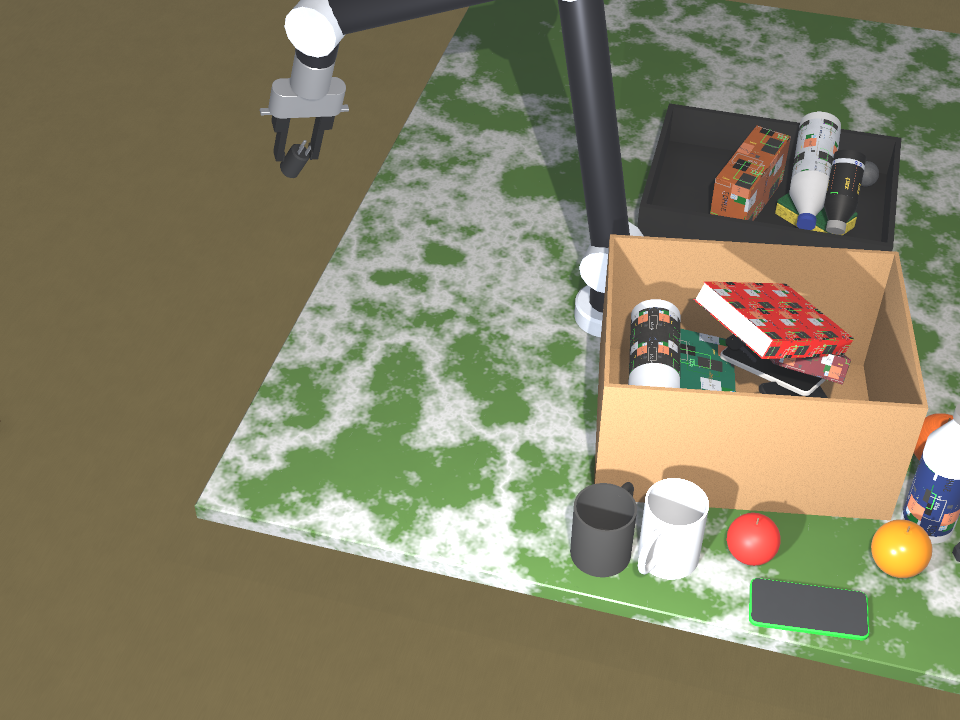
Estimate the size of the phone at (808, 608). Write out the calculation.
Actual span ≈ 15.0 cm
Edge pixels: (749, 600), (868, 616)
Apparent span = √((868 − 749)² + (616 − 600)²) = 120 px
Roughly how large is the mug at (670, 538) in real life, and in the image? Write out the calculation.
Actual span ≈ 13.1 cm
Edge pixels: (663, 578), (681, 479)
Apparent span = √((681 − 663)² + (578 − 479)²) = 101 px
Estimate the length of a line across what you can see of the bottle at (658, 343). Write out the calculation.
Actual span ≈ 6.7 cm
Edge pixels: (630, 343), (679, 343)
Apparent span = 679 − 630 = 49 px
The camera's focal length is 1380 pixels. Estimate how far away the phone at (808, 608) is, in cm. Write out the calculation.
Depth = focal length × actual span ÷ apparent span = 1380 × 15.0 ÷ 120 = 172.5 cm
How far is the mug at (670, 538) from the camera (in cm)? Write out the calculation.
Depth = focal length × actual span ÷ apparent span = 1380 × 13.1 ÷ 101 = 179.0 cm
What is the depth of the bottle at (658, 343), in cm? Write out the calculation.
Depth = focal length × actual span ÷ apparent span = 1380 × 6.7 ÷ 49 = 188.7 cm
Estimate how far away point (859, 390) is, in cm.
202.8
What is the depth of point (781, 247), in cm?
192.3
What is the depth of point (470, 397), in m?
2.02
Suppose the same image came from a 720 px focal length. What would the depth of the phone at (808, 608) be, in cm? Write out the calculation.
Depth = focal length × actual span ÷ apparent span = 720 × 15.0 ÷ 120 = 90.0 cm
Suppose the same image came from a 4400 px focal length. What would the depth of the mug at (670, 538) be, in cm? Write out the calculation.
Depth = focal length × actual span ÷ apparent span = 4400 × 13.1 ÷ 101 = 570.7 cm
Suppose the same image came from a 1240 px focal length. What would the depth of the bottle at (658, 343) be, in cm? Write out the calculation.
Depth = focal length × actual span ÷ apparent span = 1240 × 6.7 ÷ 49 = 169.6 cm
